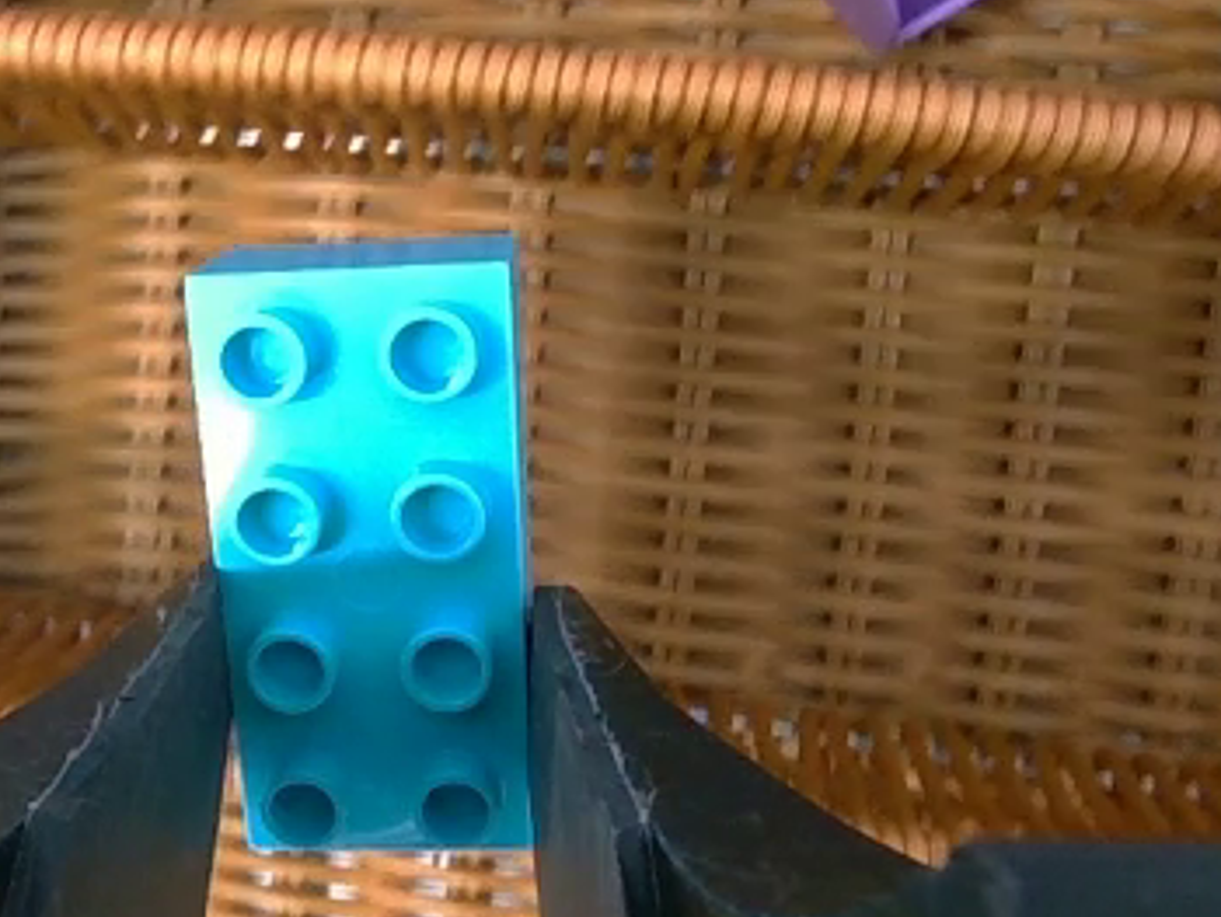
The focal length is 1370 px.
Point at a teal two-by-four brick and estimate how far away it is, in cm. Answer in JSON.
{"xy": [371, 538], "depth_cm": 13.8}
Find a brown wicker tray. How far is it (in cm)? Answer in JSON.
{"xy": [612, 88], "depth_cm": 15.5}
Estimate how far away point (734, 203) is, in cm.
20.7
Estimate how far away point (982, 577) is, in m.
0.21
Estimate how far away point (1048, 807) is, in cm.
18.9
